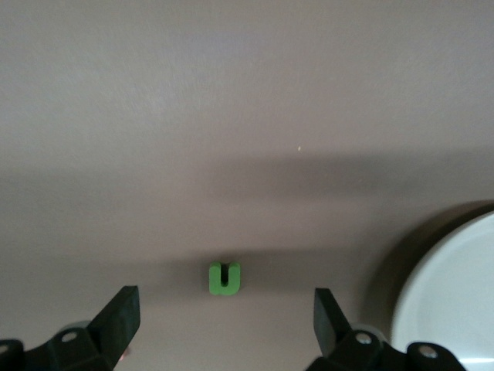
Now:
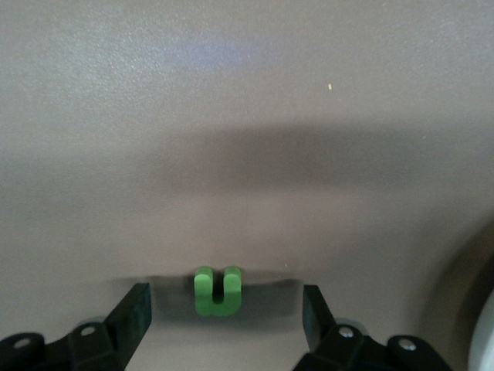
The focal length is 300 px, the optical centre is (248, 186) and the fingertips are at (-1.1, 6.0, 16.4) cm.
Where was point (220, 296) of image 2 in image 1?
[226, 282]
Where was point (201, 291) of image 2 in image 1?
[213, 277]
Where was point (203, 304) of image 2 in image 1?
[214, 286]
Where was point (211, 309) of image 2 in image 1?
[220, 290]
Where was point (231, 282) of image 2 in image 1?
[233, 272]
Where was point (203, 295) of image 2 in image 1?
[214, 280]
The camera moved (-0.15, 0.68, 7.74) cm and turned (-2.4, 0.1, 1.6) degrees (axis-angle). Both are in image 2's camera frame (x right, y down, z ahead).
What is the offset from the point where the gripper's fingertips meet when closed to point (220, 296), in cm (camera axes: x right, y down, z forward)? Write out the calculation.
Match in image 1: (226, 282)
Lens distortion: small
With the camera's turn undone = (226, 282) rotated by (2.4, -0.1, -1.6) degrees = (228, 269)
Disparity in y = 269 - 296 = -27 px
Pixels from centre = 269 - 186 = 83 px
Depth = (focal length * move down - pixels from centre * move ahead) / disparity = (300 * 0.68 - 83 * 7.74) / (-27) = (204 - 642.42) / (-27) = -438.42 / (-27) = 16.2 cm
Right of the camera = (x - centre x) * depth / focal length = (220 - 248) * 16.2 / 300 = -1.5 cm
Down from the camera = (y - centre y) * depth / focal length = (296 - 186) * 16.2 / 300 = 5.9 cm
Offset = (right, down, depth) - fingertips = (-1.5, 5.9, 16.2) - (-1.1, 6.0, 16.4) = (-0.4, -0.1, -0.2) cm
Between the fingers? yes
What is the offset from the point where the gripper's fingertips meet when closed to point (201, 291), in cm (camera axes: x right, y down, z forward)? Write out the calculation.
Match in image 1: (213, 277)
Lens distortion: small
With the camera's turn undone = (213, 277) rotated by (2.4, -0.1, -1.6) degrees = (215, 264)
Disparity in y = 264 - 291 = -27 px
Pixels from centre = 264 - 186 = 78 px
Depth = (focal length * move down - pixels from centre * move ahead) / disparity = (300 * 0.68 - 78 * 7.74) / (-27) = (204 - 603.72) / (-27) = -399.72 / (-27) = 14.8 cm
Right of the camera = (x - centre x) * depth / focal length = (201 - 248) * 14.8 / 300 = -2.3 cm
Down from the camera = (y - centre y) * depth / focal length = (291 - 186) * 14.8 / 300 = 5.2 cm
Offset = (right, down, depth) - fingertips = (-2.3, 5.2, 14.8) - (-1.1, 6.0, 16.4) = (-1.2, -0.8, -1.6) cm
Between the fingers? yes
